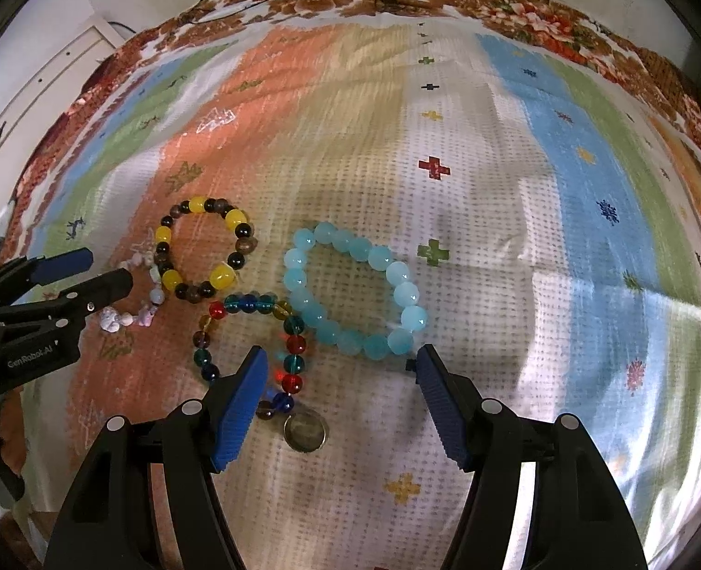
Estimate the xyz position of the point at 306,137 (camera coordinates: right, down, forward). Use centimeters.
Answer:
(-3.2, -10.6, 18.4)

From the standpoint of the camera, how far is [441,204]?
0.148 meters

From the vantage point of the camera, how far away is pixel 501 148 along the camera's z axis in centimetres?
16.1

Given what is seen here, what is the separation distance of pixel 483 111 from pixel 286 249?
18.8cm

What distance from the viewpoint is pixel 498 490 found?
0.045 metres

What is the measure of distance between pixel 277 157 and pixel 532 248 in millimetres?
172

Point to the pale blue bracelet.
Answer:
(355, 293)

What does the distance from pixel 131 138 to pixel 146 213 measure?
17.1 centimetres

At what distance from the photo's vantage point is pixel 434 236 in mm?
142

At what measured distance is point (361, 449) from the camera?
0.109 metres

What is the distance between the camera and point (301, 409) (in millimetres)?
119

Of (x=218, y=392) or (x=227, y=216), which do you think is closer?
(x=218, y=392)

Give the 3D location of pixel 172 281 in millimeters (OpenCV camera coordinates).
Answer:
(-107, -2, 148)

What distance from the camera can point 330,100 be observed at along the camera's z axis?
0.669ft

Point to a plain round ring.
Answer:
(305, 430)

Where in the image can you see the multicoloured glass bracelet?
(295, 345)

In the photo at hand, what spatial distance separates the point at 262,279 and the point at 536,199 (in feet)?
0.554

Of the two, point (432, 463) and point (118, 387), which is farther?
point (118, 387)

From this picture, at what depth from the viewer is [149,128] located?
9.28 inches

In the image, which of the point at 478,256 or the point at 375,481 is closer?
the point at 375,481
